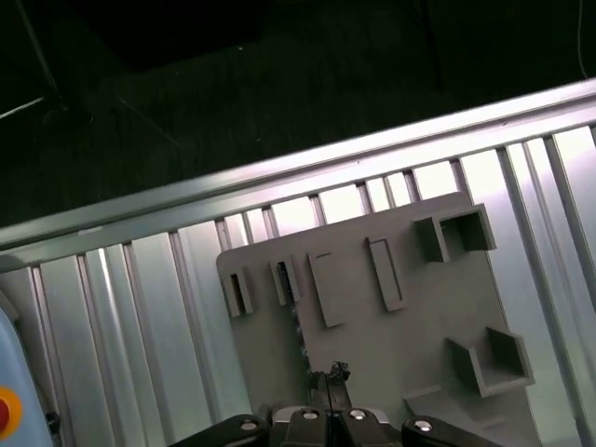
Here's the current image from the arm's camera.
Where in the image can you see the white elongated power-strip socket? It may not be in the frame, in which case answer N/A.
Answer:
N/A
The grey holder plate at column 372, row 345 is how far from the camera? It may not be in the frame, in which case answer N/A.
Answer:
286 millimeters
